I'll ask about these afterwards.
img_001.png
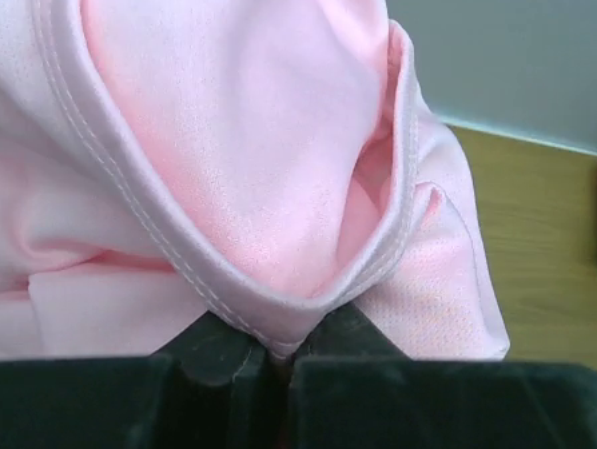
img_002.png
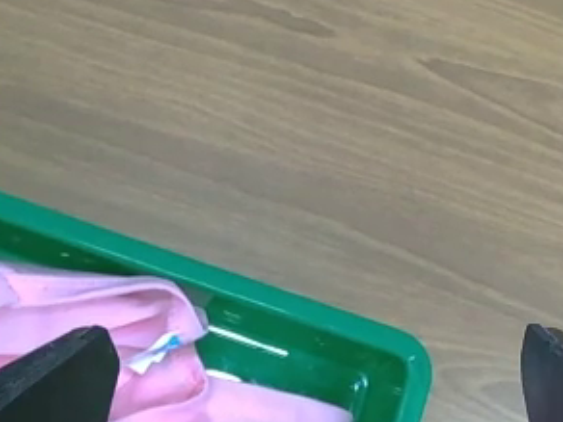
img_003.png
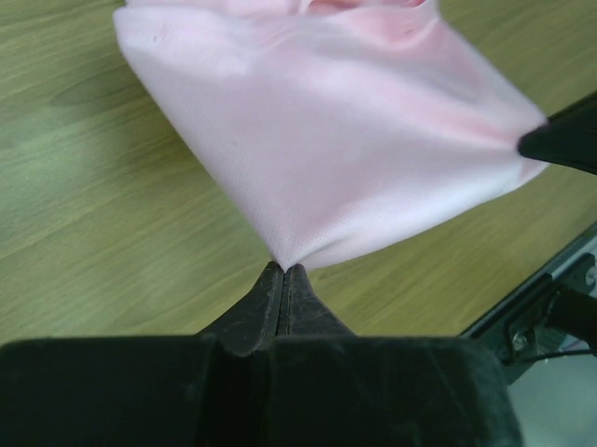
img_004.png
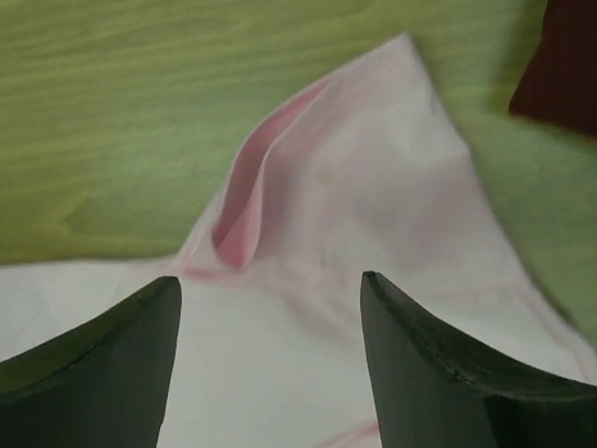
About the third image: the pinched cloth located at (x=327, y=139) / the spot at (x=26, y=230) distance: 19.6 cm
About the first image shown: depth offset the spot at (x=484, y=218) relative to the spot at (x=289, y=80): 52.5 cm
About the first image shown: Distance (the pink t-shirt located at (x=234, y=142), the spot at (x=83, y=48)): 3.4 cm
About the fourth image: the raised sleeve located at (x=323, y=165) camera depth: 25.6 cm
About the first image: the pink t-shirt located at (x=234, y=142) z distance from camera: 11.1 cm
